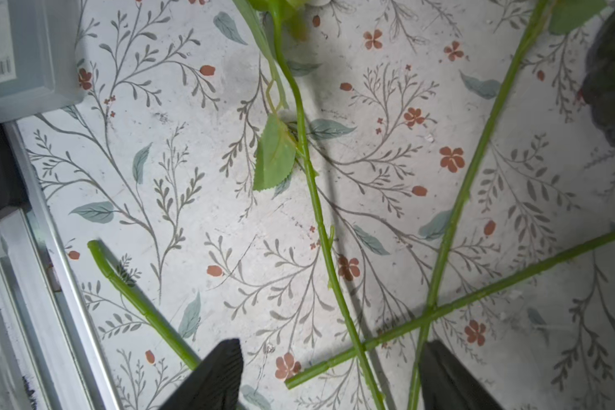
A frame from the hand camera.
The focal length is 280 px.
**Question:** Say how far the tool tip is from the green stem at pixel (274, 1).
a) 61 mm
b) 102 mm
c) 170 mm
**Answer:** c

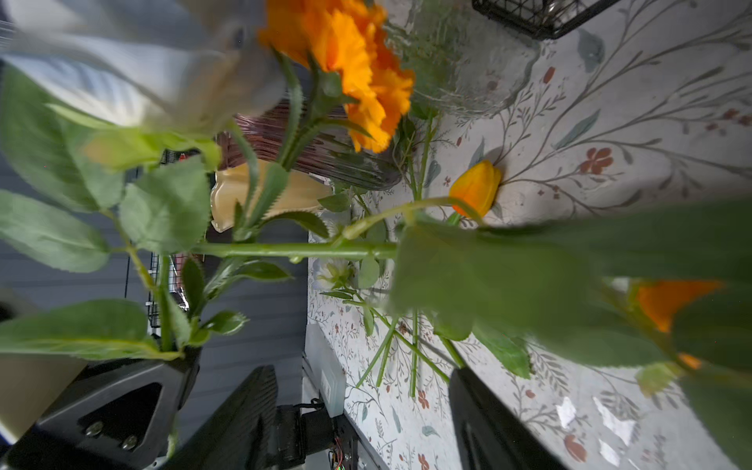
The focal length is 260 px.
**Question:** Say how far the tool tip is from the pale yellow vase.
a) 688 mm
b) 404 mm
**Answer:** b

